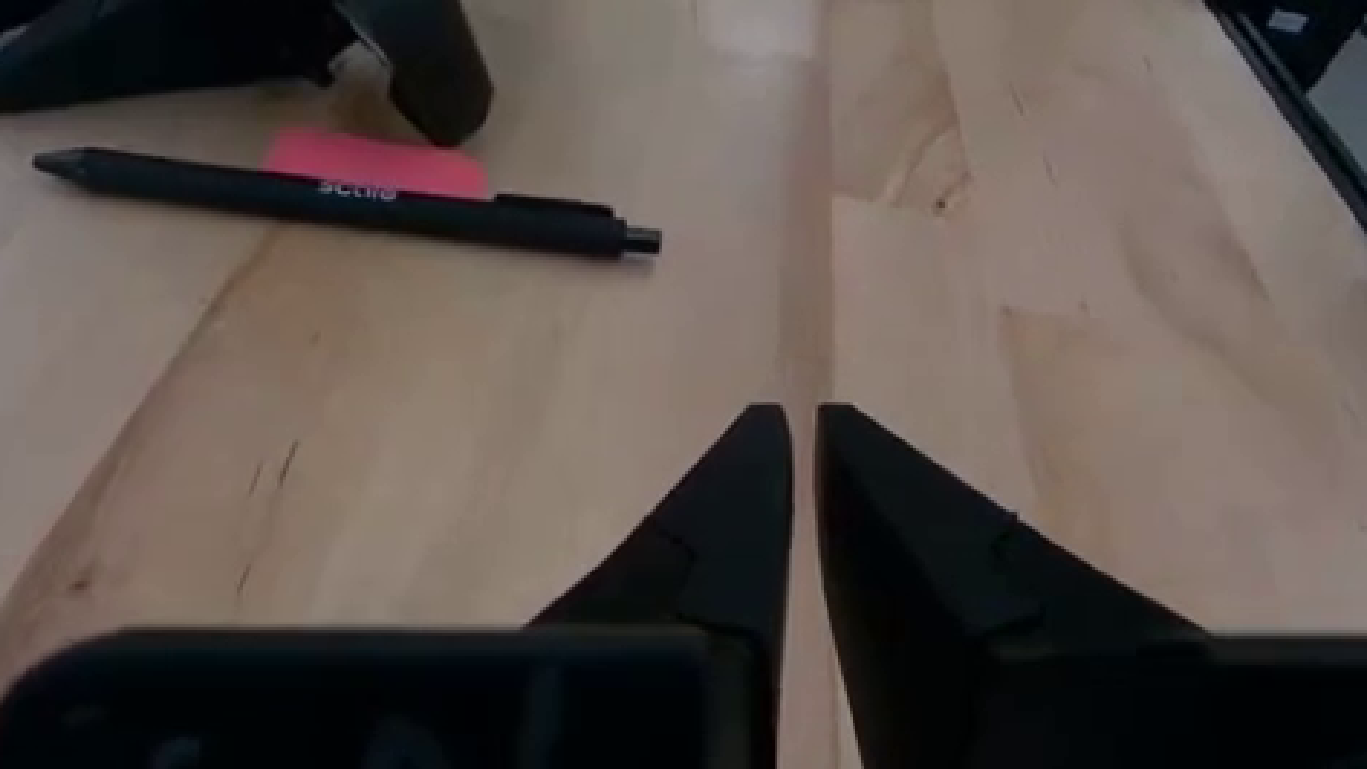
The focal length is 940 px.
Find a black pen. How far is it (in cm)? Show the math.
Position in the image: (348, 200)
Opposite edges: (38, 169), (661, 238)
Size in pixels = √((661 − 38)² + (238 − 169)²) = 627 px
Real size ≈ 14.6 cm
Depth = focal length × real size ÷ size in pixels = 940 × 14.6 ÷ 627 = 21.9 cm
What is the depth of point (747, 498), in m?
0.08
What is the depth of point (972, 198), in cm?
29.4
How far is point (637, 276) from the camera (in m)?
0.24
